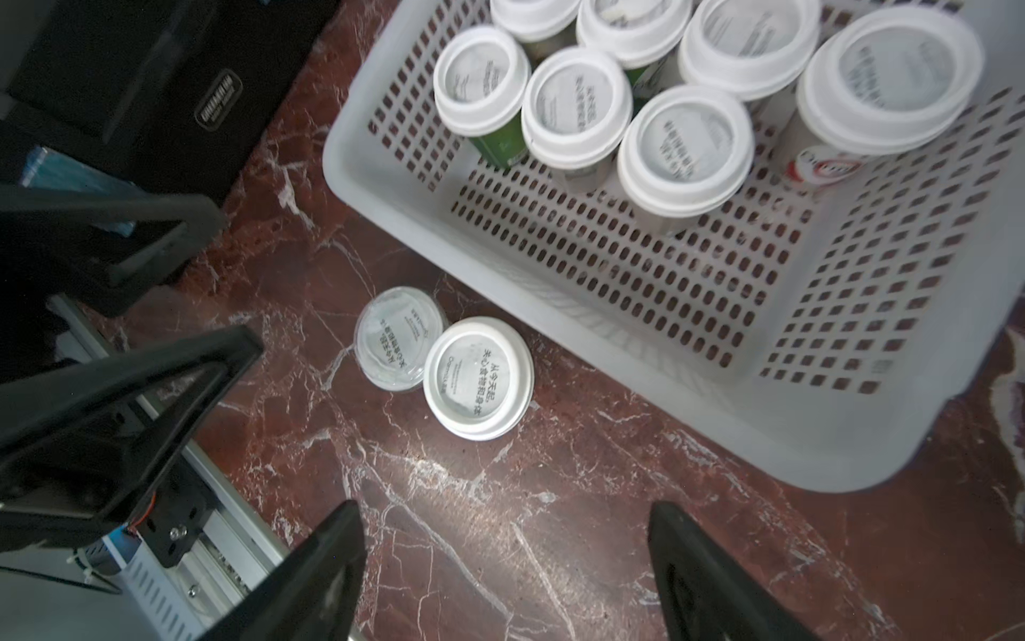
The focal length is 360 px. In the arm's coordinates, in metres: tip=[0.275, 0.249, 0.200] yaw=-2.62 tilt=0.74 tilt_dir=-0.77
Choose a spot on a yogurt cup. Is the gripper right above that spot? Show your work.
Yogurt cup: at (688, 143)
Going straight down, the gripper lands at: (564, 449)
Error right in the image: about 0.085 m
Error up in the image: about 0.170 m
Image right, in the arm's axes = (cos(yaw), sin(yaw)) = (cos(-2.62), sin(-2.62)) = (-0.867, -0.498)
Image up, in the arm's axes = (-sin(yaw), cos(yaw)) = (0.498, -0.867)
Move = error right * image right + error up * image up = 0.085 * (-0.867, -0.498) + 0.170 * (0.498, -0.867) = (0.011, -0.190) m
New position = tip + move = (0.275, 0.249) + (0.011, -0.190) = (0.286, 0.059) m
Length of the move = sqrt(0.011^2 + (-0.190)^2) = 0.190 m
Lined up (within 0.02 m)? 0.190 >= 0.02, so no
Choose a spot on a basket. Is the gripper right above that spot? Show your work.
Basket: at (802, 326)
Going straight down, the gripper lands at: (564, 449)
Error right in the image: about 0.152 m
Error up in the image: about 0.075 m
Image right, in the arm's axes = (cos(yaw), sin(yaw)) = (cos(-2.62), sin(-2.62)) = (-0.867, -0.498)
Image up, in the arm's axes = (-sin(yaw), cos(yaw)) = (0.498, -0.867)
Move = error right * image right + error up * image up = 0.152 * (-0.867, -0.498) + 0.075 * (0.498, -0.867) = (-0.094, -0.141) m
New position = tip + move = (0.275, 0.249) + (-0.094, -0.141) = (0.181, 0.108) m
Length of the move = sqrt((-0.094)^2 + (-0.141)^2) = 0.169 m
Lined up (within 0.02 m)? 0.169 >= 0.02, so no
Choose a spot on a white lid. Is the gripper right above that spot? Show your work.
White lid: at (478, 381)
Going straight down, the gripper lands at: (564, 449)
Error right in the image: about -0.048 m
Error up in the image: about 0.043 m
Image right, in the arm's axes = (cos(yaw), sin(yaw)) = (cos(-2.62), sin(-2.62)) = (-0.867, -0.498)
Image up, in the arm's axes = (-sin(yaw), cos(yaw)) = (0.498, -0.867)
Move = error right * image right + error up * image up = -0.048 * (-0.867, -0.498) + 0.043 * (0.498, -0.867) = (0.063, -0.013) m
New position = tip + move = (0.275, 0.249) + (0.063, -0.013) = (0.338, 0.236) m
Length of the move = sqrt(0.063^2 + (-0.013)^2) = 0.064 m
Lined up (within 0.02 m)? 0.064 >= 0.02, so no
